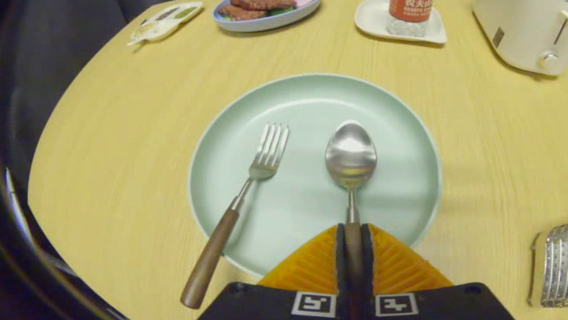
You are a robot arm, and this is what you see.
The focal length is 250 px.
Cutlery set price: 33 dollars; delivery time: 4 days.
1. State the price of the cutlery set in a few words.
33 dollars
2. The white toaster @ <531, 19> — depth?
0.135 m
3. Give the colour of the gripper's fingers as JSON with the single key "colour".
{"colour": "orange"}
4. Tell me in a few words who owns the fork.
Can't tell from the photo.
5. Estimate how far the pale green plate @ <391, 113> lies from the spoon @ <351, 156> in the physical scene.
0.066 m
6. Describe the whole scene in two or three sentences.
A gripper with orange fingers reaches over a light wooden table towards a spoon on a pale green plate, with a fork lying to the left. Further back are a dish of reddish-brown food, a bottle on a white dish and part of a white appliance. A shiny metal object is partly in view at the right edge.
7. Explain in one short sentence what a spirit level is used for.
A spirit level shows whether a surface is perfectly horizontal or vertical.
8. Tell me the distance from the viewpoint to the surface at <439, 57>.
0.260 m
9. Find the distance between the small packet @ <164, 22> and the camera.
0.439 m
